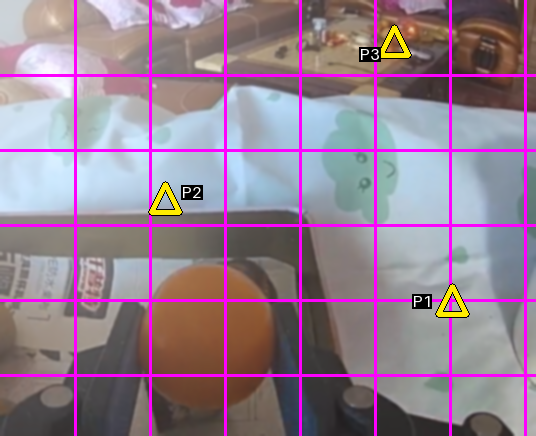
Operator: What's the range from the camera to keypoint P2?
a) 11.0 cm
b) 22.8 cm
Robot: b
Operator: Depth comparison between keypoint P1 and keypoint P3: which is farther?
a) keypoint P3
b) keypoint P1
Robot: a
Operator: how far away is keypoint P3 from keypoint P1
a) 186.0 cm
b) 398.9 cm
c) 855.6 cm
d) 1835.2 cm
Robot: a
